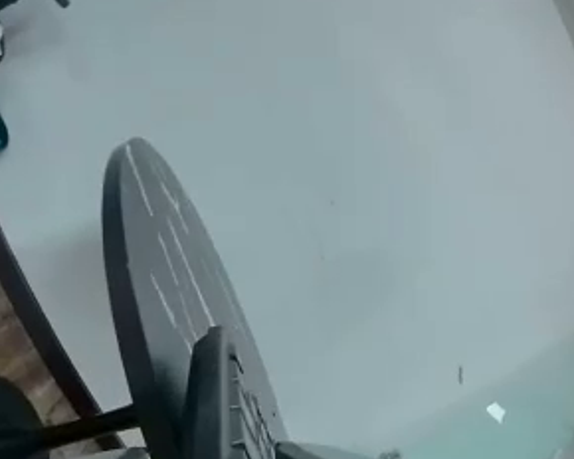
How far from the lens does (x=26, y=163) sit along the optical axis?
69.8cm

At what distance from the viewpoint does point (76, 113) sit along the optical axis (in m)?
0.733

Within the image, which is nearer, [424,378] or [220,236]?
[220,236]

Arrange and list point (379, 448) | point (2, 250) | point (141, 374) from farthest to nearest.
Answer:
point (379, 448)
point (2, 250)
point (141, 374)

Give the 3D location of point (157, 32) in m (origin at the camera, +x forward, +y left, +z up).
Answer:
(0.777, 0.335, 0.594)

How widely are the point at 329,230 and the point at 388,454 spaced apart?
0.766 meters

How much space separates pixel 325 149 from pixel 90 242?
0.735 meters

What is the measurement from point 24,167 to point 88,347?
610mm

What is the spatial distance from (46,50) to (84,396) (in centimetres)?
115.7

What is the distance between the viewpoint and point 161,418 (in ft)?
0.347

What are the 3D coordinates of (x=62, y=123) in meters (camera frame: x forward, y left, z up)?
(0.724, 0.624, 0.349)

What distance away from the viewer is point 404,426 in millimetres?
1009

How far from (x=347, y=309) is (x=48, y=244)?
950 mm

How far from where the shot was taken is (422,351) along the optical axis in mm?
1002

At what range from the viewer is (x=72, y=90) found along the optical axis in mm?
728

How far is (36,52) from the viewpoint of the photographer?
0.693 m

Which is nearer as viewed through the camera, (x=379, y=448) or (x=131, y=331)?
(x=131, y=331)

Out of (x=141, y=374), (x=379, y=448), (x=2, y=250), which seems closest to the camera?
(x=141, y=374)

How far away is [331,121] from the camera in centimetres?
89.5

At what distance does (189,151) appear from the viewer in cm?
80.7

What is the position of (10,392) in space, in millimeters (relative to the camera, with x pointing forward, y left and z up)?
(502, 740, -417)

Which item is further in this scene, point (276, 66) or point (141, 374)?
point (276, 66)

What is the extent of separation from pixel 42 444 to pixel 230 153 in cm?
86.2
